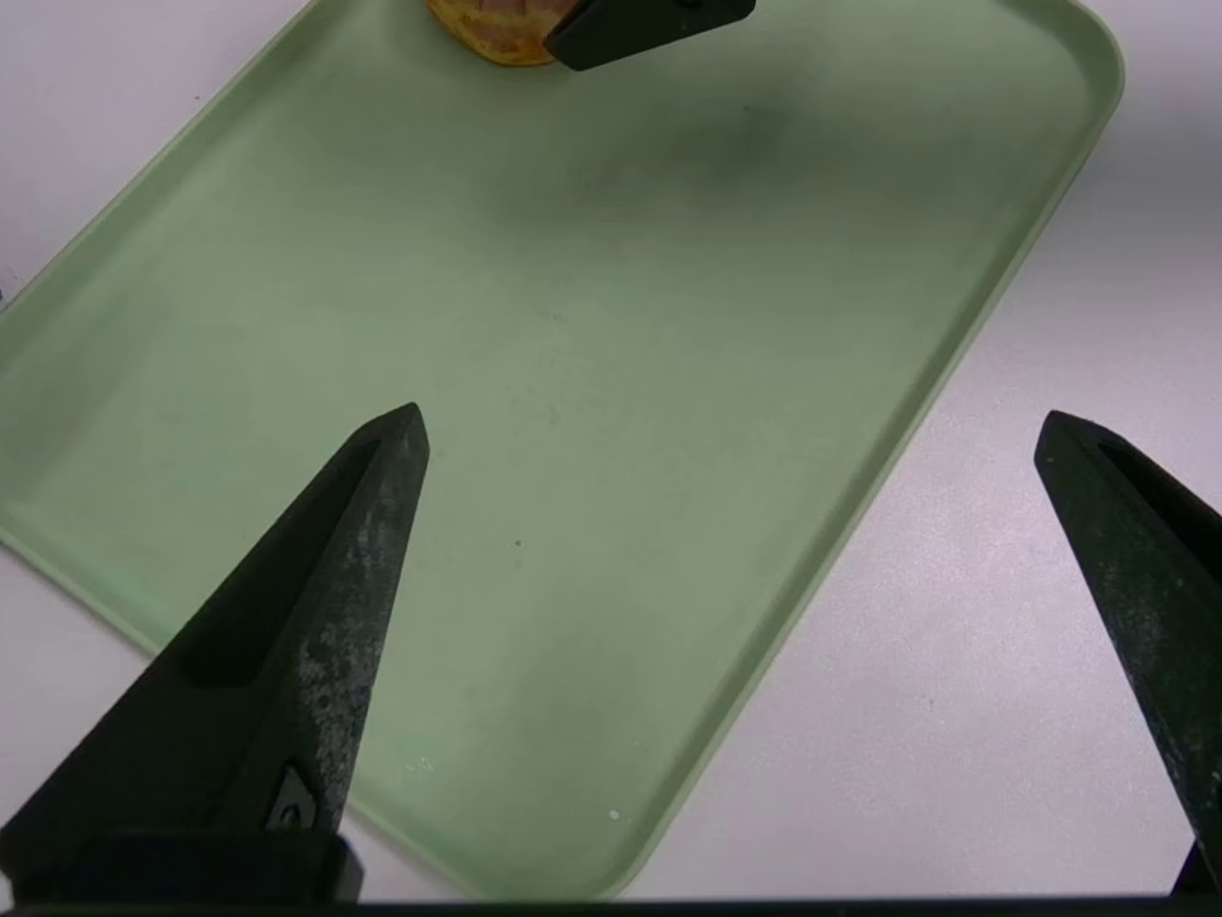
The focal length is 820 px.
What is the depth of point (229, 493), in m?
0.266
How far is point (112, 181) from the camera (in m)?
0.293
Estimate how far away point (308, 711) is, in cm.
8.0
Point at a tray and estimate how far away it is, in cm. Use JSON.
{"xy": [661, 259], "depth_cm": 29.2}
